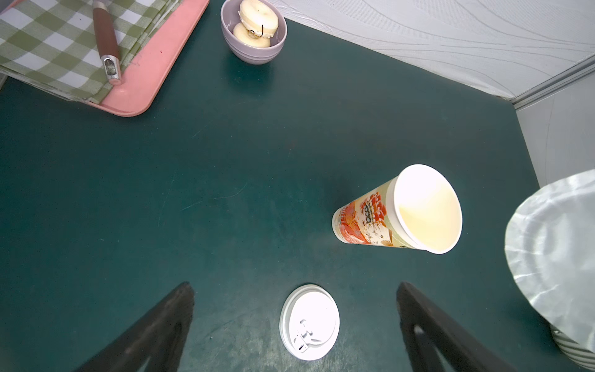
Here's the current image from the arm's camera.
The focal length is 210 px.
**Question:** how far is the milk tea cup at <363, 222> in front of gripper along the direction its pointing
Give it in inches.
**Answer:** Approx. 6.0 inches.

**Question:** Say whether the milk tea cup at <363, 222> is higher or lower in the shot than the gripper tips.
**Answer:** Higher.

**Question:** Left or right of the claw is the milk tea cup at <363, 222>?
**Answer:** Right.

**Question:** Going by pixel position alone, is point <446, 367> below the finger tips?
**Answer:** Yes.

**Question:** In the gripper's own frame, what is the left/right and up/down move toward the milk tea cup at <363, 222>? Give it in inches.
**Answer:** Right 3.5 inches and down 3.0 inches.

